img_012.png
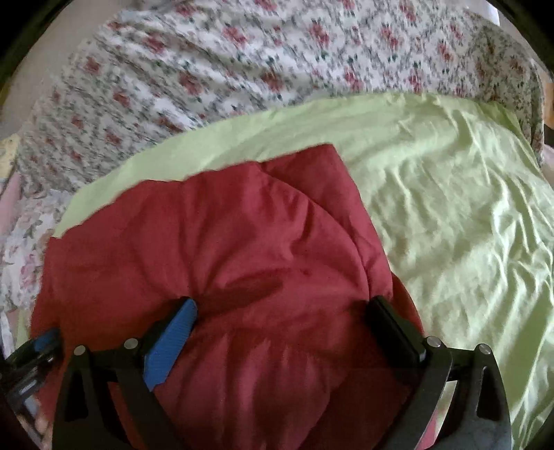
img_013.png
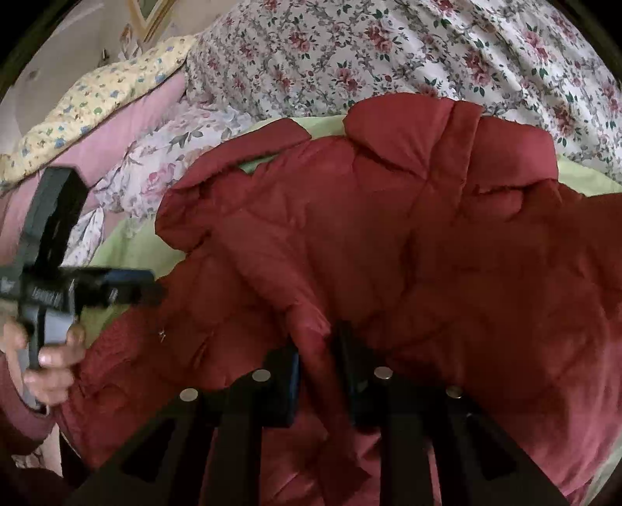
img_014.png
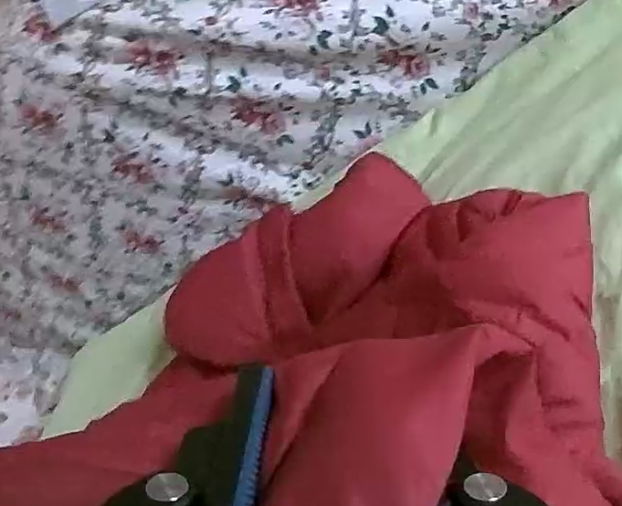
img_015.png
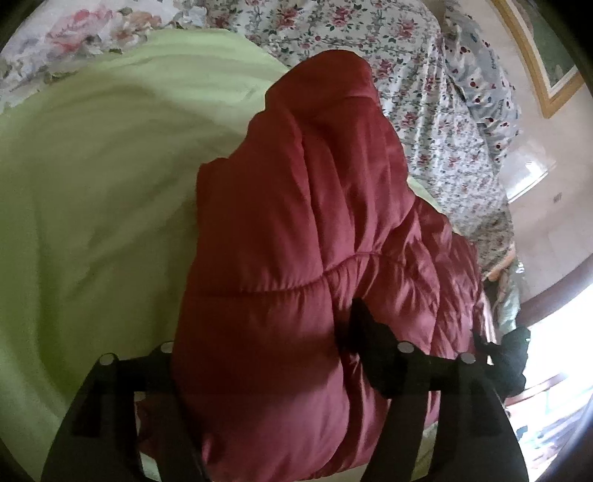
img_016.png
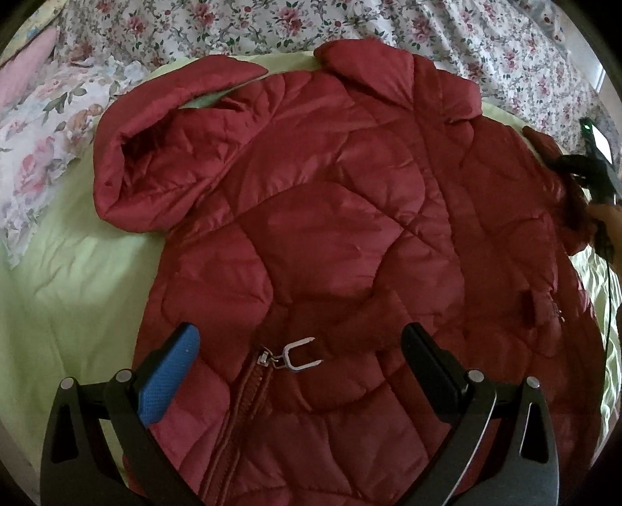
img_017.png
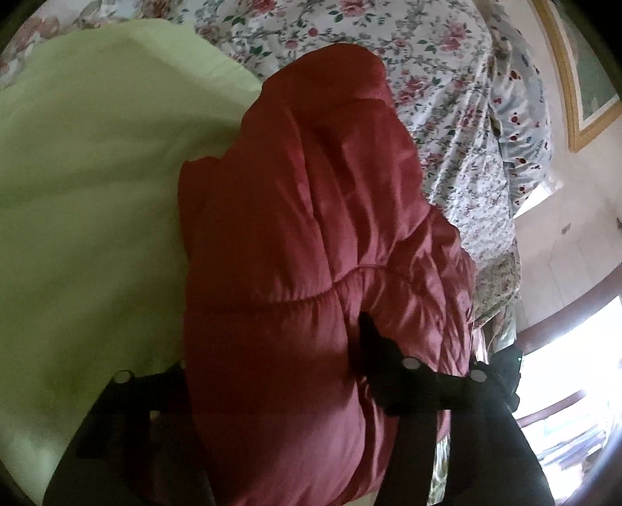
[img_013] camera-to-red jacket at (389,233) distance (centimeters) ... 19.3
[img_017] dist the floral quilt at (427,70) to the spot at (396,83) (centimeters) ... 5.3
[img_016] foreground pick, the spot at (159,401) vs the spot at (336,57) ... spot at (159,401)
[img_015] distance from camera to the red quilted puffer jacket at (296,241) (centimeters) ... 9.0
